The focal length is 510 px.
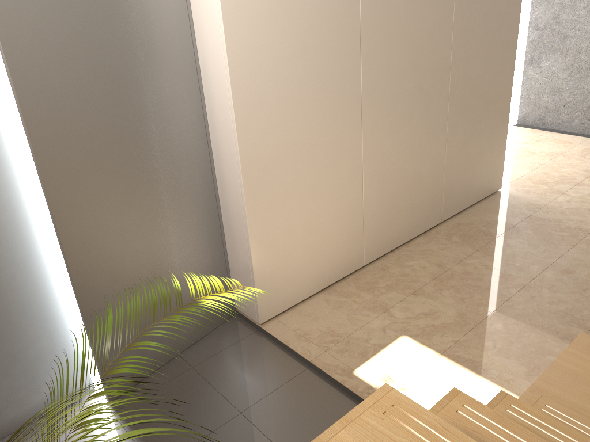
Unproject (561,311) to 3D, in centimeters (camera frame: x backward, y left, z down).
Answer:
(-259, -135, 46)

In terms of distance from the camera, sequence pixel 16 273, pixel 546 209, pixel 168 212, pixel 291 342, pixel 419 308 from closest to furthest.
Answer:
1. pixel 16 273
2. pixel 168 212
3. pixel 291 342
4. pixel 419 308
5. pixel 546 209

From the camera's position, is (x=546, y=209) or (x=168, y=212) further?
(x=546, y=209)

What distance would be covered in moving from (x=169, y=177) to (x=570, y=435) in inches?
68.5

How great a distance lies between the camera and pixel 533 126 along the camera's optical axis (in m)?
5.48

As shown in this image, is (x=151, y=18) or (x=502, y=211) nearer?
(x=151, y=18)

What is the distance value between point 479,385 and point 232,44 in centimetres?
176

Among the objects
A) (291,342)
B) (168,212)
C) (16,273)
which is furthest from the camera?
(291,342)

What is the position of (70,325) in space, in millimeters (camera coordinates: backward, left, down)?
(-2190, 964, 448)

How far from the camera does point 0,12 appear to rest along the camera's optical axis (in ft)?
5.25

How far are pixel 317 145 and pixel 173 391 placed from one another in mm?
1348

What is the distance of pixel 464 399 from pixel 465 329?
1.42 meters

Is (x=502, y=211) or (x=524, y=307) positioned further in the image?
(x=502, y=211)

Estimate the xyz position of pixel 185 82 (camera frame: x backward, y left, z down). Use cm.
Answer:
(-221, 47, -60)

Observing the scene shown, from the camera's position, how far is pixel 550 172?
14.0ft

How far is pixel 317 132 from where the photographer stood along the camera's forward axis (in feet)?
8.29

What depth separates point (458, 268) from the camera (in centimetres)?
302

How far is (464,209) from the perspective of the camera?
3749 mm

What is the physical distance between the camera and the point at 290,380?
91.5 inches

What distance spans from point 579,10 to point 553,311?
140 inches

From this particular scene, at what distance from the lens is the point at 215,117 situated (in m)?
2.29

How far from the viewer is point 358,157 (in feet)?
9.12

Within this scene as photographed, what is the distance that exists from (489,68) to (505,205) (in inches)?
39.5
